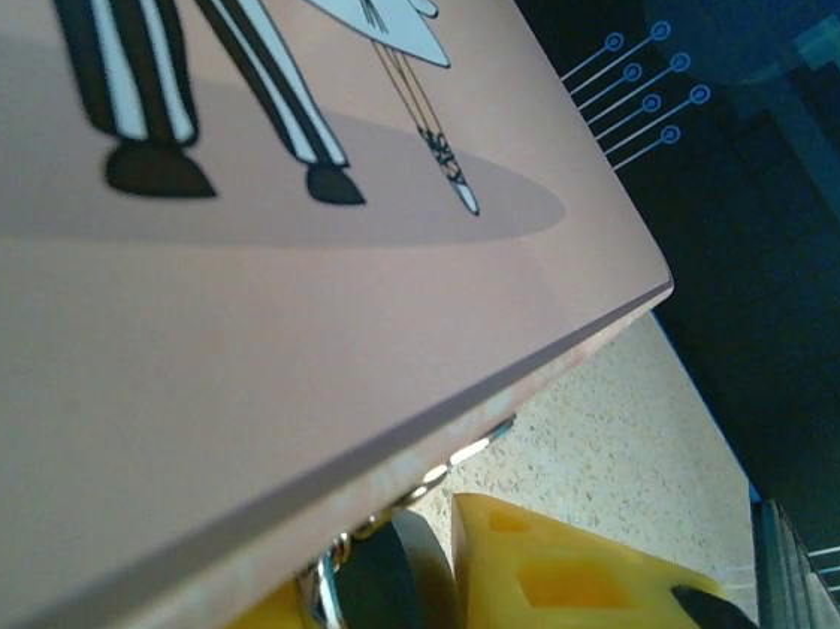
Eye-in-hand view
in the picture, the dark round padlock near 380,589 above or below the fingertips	Below.
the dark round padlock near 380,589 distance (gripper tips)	0.6 in.
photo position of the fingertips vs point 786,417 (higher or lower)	Lower.
